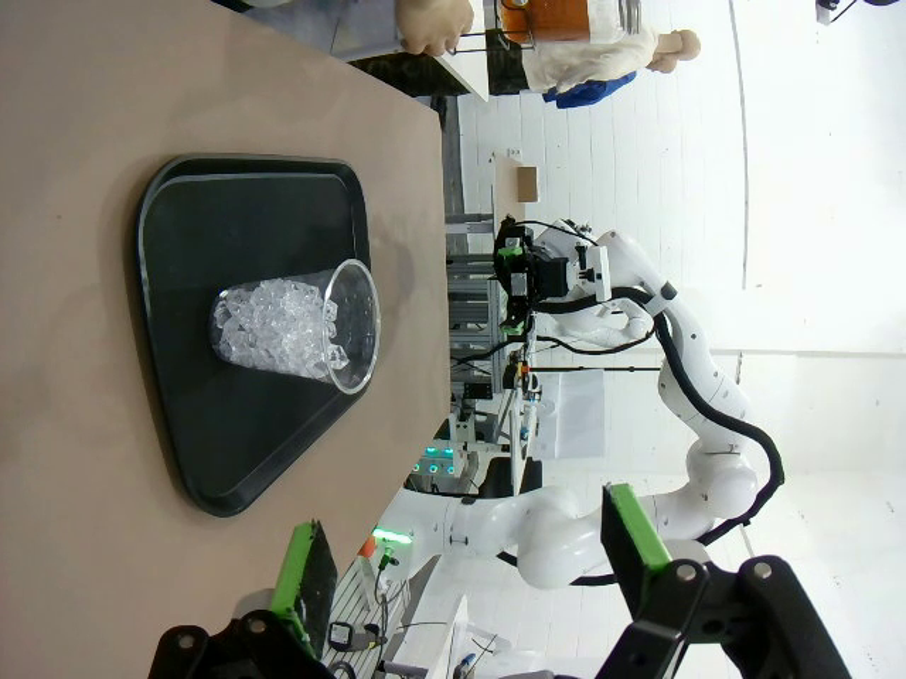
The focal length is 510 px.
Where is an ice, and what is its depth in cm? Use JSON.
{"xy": [272, 326], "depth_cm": 32.0}
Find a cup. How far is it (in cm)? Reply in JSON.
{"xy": [309, 326], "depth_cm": 31.9}
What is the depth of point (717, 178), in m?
3.178
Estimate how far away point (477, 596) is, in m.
2.831
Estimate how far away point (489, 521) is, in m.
0.908
